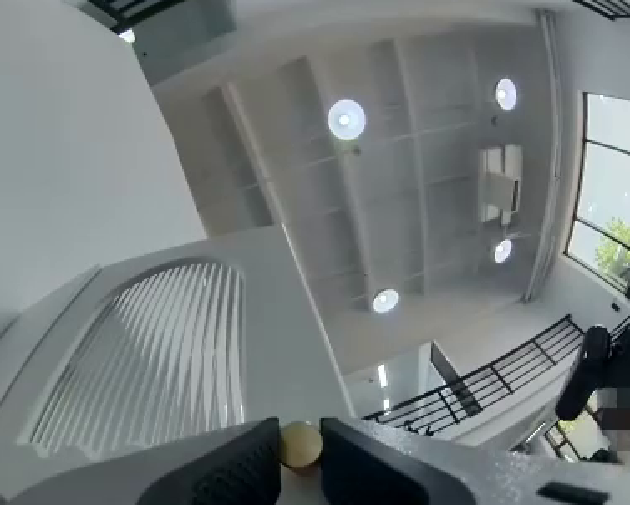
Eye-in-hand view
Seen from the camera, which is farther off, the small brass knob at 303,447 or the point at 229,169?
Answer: The point at 229,169 is further.
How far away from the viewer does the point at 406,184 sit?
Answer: 4.75m.
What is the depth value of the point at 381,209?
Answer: The depth is 4.87m.
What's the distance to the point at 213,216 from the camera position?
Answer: The depth is 4.33m.
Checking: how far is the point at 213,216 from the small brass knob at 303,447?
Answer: That's roughly 4.67m.
